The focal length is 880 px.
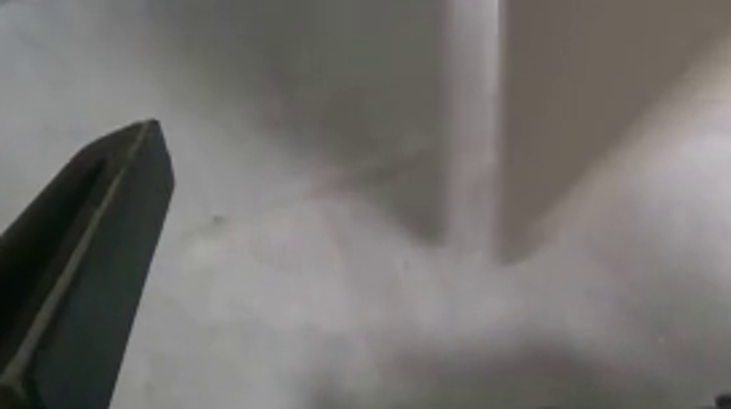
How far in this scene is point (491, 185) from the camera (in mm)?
793

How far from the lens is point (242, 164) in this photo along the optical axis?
2.595ft

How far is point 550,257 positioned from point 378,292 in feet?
0.517

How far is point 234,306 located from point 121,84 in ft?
0.747

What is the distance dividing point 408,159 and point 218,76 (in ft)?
0.624

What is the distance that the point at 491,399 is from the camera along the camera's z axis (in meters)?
0.752

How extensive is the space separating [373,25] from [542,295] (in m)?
0.297

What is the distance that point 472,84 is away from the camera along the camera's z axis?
0.814 m

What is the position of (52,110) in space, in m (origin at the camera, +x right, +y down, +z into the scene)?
(-0.278, -0.084, 0.797)

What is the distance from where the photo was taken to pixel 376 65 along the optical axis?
0.815m

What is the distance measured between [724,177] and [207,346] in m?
0.499

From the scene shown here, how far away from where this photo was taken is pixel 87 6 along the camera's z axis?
0.814m

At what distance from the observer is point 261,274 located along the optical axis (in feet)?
2.533

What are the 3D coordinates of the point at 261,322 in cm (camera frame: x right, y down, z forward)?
(-8.9, 10.1, 76.4)

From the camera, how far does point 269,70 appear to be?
810 millimetres

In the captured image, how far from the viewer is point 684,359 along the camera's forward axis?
769 millimetres

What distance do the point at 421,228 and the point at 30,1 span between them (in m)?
0.413

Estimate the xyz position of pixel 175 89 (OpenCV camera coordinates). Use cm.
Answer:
(-17.1, -10.5, 80.4)
